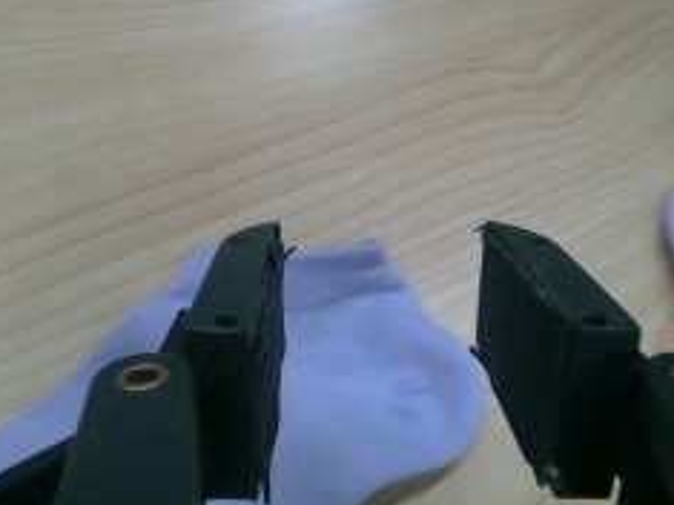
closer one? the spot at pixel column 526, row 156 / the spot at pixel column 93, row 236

spot at pixel column 93, row 236

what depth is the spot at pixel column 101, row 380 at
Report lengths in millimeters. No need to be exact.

73

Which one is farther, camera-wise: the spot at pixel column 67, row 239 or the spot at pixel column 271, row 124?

spot at pixel column 271, row 124

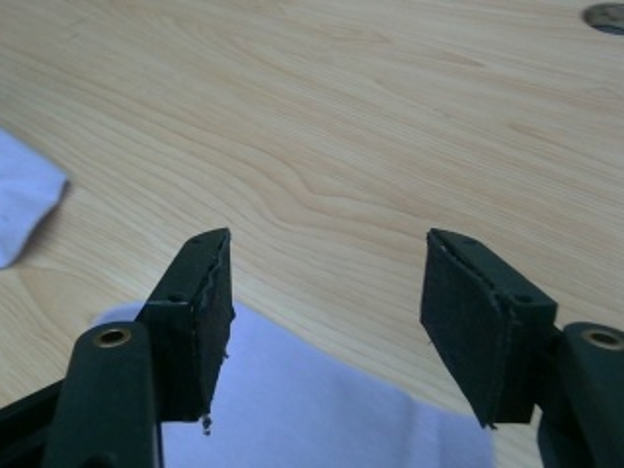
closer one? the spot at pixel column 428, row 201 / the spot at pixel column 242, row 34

spot at pixel column 428, row 201

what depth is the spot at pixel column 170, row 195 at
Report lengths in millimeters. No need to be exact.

236

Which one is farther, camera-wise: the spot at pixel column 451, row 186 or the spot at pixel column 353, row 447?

spot at pixel column 451, row 186

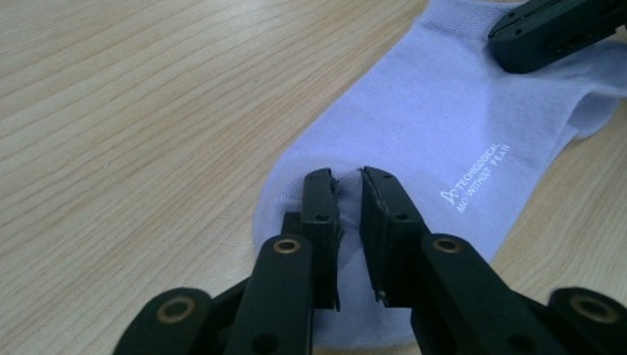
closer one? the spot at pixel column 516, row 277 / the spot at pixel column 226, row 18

spot at pixel column 516, row 277

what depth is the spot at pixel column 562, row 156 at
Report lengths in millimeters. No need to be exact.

140

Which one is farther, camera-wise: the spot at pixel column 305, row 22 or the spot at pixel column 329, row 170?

spot at pixel column 305, row 22

